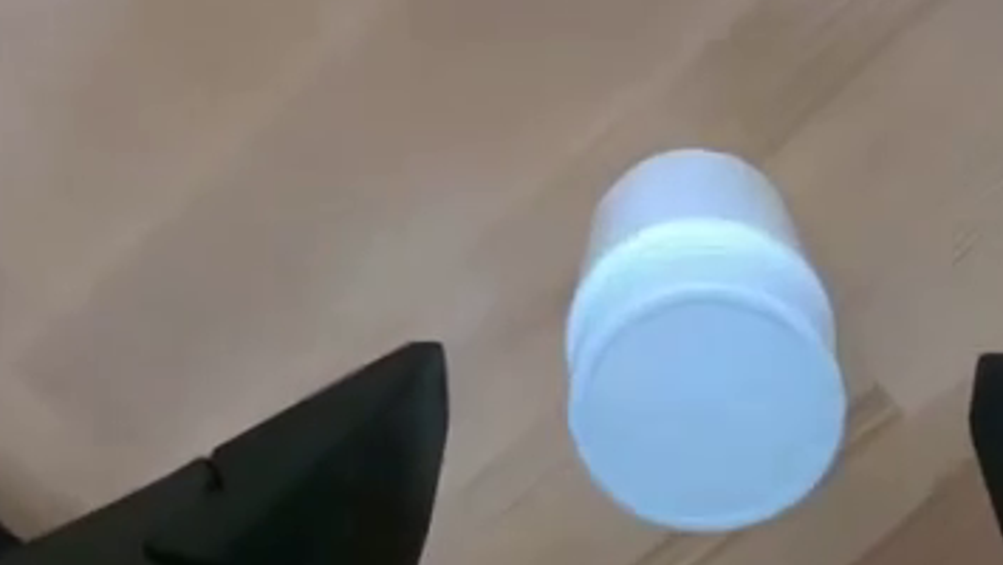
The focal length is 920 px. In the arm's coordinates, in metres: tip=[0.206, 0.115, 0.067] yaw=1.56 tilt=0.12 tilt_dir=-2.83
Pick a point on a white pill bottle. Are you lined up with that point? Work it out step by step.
White pill bottle: pixel (702, 346)
Going straight down, the gripper lands at: (724, 378)
Error right in the image ~ -0.003 m
Error up in the image ~ 0.004 m
Image right, in the arm's axes = (cos(yaw), sin(yaw)) = (cos(1.56), sin(1.56)) = (0.011, 1.000)
Image up, in the arm's axes = (-sin(yaw), cos(yaw)) = (-1.000, 0.011)
Move = error right * image right + error up * image up = -0.003 * (0.011, 1.000) + 0.004 * (-1.000, 0.011) = (-0.004, -0.003) m
Target = tip + move = (0.206, 0.115) + (-0.004, -0.003) = (0.202, 0.112) m
Distance to move = sqrt((-0.004)**2 + (-0.003)**2) = 0.005 m
Lined up (within 0.02 m)? 0.005 < 0.02, so yes
